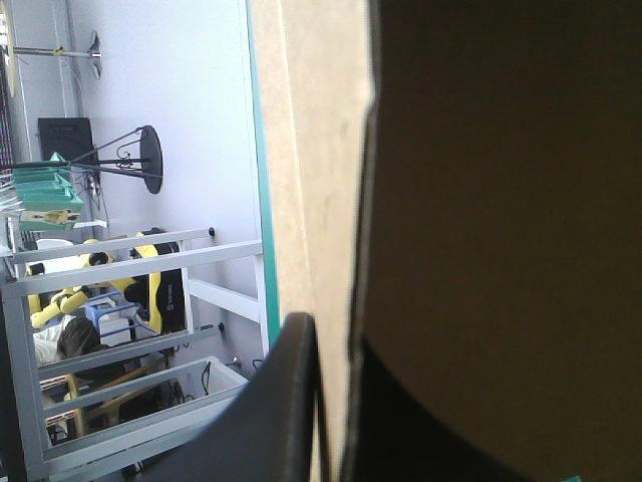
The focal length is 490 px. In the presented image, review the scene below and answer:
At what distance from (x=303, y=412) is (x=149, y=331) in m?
3.672

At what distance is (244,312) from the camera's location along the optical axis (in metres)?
2.201

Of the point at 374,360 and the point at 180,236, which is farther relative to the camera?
the point at 180,236

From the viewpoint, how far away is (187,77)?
295.6cm

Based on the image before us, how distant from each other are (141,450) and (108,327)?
1970 mm

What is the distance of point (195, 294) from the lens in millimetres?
2758

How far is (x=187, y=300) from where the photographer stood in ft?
9.441

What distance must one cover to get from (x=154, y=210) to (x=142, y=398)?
1.278 metres

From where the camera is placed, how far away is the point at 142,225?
387.1cm

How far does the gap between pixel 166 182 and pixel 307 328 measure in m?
3.458

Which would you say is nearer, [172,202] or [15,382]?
[15,382]

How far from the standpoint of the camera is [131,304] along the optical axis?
341.8 centimetres

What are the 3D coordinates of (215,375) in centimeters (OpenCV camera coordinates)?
(-52.7, 82.4, 258.2)

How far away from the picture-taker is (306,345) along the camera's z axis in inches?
3.83

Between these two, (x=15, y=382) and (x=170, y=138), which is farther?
(x=170, y=138)

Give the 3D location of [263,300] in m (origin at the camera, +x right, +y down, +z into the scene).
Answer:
(-0.226, 0.356, 2.084)

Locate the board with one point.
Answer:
(482,201)

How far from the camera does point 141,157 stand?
3746 mm
